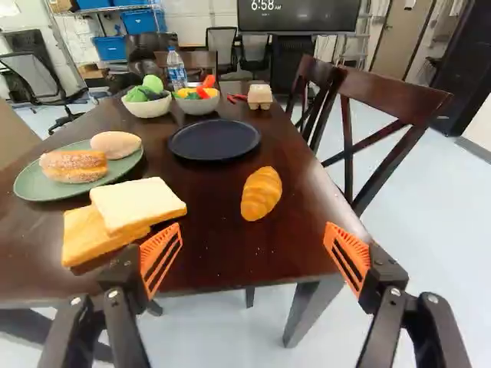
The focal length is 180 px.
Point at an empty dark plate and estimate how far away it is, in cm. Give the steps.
Pixel: (214, 139)
Opposite edges: (169, 140), (260, 140)
Size in the image = 260 − 169 = 91 px
Real size ≈ 25.4 cm
Depth = focal length × real size / size in the image = 180 × 25.4 / 91 = 50.2 cm
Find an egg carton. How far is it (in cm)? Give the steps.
Pixel: (260, 96)
Opposite edges: (247, 96), (272, 96)
Size in the image = 272 − 247 = 25 px
Real size ≈ 9.7 cm
Depth = focal length × real size / size in the image = 180 × 9.7 / 25 = 69.8 cm
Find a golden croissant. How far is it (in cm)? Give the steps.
Pixel: (261, 193)
Opposite edges: (242, 193), (281, 193)
Size in the image = 281 − 242 = 39 px
Real size ≈ 7.1 cm
Depth = focal length × real size / size in the image = 180 × 7.1 / 39 = 32.8 cm
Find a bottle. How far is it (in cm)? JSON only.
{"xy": [177, 68], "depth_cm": 62.4}
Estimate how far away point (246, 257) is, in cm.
25.6
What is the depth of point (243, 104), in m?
0.79
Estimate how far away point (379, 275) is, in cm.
11.0
